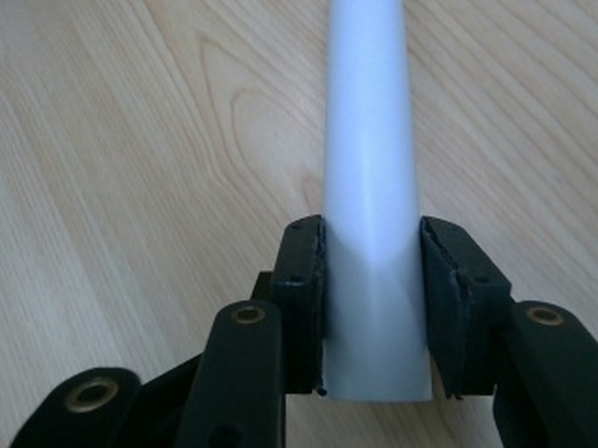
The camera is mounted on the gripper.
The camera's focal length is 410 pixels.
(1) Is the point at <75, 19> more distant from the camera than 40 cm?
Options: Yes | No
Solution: No
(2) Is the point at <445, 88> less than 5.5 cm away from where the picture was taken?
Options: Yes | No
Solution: No
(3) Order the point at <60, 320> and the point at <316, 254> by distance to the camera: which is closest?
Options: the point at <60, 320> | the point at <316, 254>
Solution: the point at <316, 254>
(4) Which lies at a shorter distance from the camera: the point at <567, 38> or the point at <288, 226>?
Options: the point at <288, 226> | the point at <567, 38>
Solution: the point at <288, 226>
